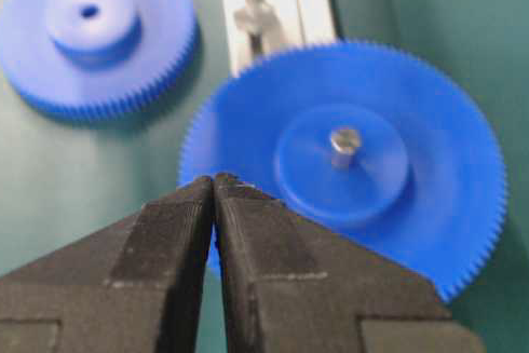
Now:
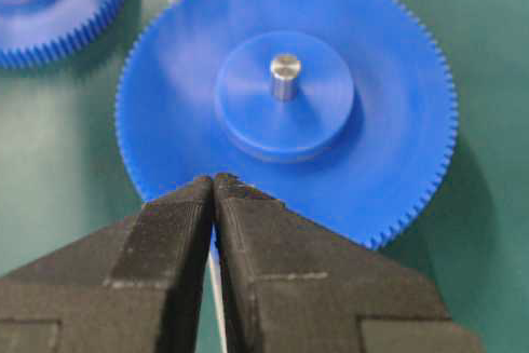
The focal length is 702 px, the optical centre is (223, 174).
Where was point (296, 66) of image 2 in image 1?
[355, 139]
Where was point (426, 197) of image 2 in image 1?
[474, 269]
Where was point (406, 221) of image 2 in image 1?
[453, 292]
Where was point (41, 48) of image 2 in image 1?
[109, 103]
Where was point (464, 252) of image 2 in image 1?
[507, 328]
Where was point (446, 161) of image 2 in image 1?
[493, 236]
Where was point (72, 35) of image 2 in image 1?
[139, 92]
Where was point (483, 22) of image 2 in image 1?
out of view
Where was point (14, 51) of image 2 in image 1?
[83, 104]
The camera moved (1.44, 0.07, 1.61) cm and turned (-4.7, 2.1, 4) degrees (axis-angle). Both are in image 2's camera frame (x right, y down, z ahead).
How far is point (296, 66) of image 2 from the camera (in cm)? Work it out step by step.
In image 1: (355, 139)
Lens distortion: small
Without the rotation = (355, 139) rotated by (4.7, -2.1, -4) degrees = (325, 73)
Disparity in x = 325 − 296 = 29 px
Pixels from centre = 325 − 223 = 102 px
Depth = (focal length × move right − pixels from centre × move ahead) ÷ disparity = (702 × 1.44 − 102 × 1.61) ÷ 29 = (1010.88 − 164.22) ÷ 29 = 846.66 ÷ 29 = 29.2 cm
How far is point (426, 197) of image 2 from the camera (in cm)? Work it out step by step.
In image 1: (474, 269)
Lens distortion: small
Without the rotation = (474, 269) rotated by (4.7, -2.1, -4) degrees = (448, 194)
Disparity in x = 448 − 426 = 22 px
Pixels from centre = 448 − 223 = 225 px
Depth = (focal length × move right − pixels from centre × move ahead) ÷ disparity = (702 × 1.44 − 225 × 1.61) ÷ 22 = (1010.88 − 362.25) ÷ 22 = 648.63 ÷ 22 = 29.5 cm
